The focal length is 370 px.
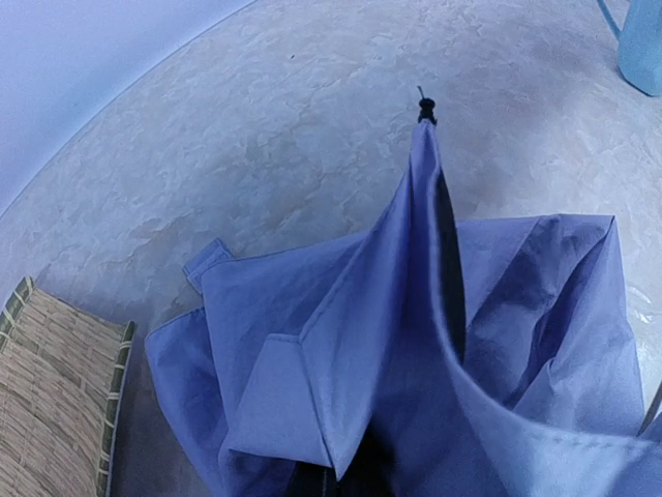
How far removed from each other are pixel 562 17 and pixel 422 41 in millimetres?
197

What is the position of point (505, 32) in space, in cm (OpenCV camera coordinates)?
(17.3, -21.6, 29.2)

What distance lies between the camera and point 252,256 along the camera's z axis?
217 millimetres

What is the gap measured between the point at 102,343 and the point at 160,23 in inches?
14.85

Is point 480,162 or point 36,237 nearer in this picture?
point 480,162

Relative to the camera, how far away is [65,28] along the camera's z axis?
265 millimetres

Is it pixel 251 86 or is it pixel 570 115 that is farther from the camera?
pixel 251 86

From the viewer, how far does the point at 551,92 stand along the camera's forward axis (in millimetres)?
247

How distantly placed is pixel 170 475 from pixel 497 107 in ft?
1.082

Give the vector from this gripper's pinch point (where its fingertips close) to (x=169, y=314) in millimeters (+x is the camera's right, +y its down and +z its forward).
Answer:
(-102, -11, 114)

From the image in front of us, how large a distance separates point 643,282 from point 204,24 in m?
0.527

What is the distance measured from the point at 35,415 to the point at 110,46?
38.0 centimetres

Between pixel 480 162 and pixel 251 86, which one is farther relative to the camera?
pixel 251 86

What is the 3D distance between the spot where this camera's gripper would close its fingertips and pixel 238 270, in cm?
13.1

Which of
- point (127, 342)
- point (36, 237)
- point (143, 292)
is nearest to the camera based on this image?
point (127, 342)

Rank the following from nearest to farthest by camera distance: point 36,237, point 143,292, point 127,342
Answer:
point 127,342 → point 143,292 → point 36,237

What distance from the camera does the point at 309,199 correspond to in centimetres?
23.0

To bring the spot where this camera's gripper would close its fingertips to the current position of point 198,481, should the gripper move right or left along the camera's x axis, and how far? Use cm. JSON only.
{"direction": "left", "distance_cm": 7.4}

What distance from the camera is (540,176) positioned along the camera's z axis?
0.214m

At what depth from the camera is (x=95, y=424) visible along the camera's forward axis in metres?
0.158

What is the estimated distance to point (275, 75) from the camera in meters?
0.298

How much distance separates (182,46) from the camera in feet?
1.186

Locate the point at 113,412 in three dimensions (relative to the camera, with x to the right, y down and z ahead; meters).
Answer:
(-0.112, 0.083, 0.151)

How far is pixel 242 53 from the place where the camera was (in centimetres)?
32.5

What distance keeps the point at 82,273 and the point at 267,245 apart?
15.3 cm

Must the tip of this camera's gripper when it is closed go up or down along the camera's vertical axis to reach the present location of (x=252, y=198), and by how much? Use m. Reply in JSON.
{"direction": "up", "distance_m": 0.085}

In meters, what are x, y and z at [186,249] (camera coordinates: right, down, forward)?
(-0.095, 0.000, 0.228)
